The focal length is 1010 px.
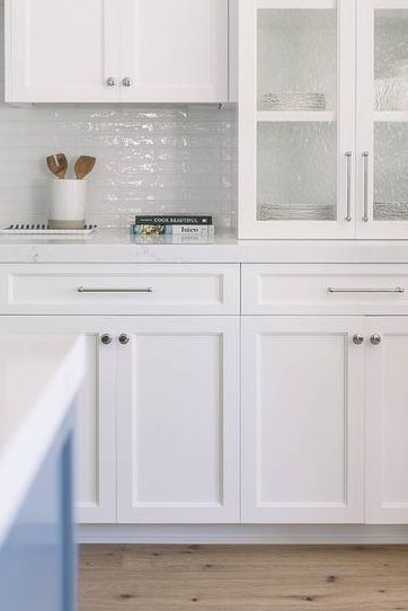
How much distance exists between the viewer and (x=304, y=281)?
9.41 ft

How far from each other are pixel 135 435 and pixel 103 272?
481mm

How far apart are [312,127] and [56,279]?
34.0 inches

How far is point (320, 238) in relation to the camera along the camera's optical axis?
116 inches

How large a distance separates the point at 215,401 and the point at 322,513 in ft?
1.48

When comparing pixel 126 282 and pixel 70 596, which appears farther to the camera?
pixel 126 282

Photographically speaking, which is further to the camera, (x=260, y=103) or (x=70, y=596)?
(x=260, y=103)

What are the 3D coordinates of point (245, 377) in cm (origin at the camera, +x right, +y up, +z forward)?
(12, -20, 289)

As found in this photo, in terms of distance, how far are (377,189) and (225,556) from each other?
1156 millimetres

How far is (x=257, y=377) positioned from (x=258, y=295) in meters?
0.23

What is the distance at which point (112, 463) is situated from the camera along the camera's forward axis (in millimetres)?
2925

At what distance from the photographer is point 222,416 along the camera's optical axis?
2906 mm

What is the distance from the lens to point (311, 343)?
2.89m

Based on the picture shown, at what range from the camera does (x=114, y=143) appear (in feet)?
11.4

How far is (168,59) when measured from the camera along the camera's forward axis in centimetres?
310

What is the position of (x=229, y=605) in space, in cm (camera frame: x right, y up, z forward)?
(7, -77, 260)

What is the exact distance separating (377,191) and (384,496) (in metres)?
0.89

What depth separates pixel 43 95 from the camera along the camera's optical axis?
3126 mm

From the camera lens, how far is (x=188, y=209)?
349cm

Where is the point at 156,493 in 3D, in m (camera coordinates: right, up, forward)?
(-0.14, -0.54, 2.94)

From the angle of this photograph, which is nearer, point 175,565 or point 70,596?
point 70,596
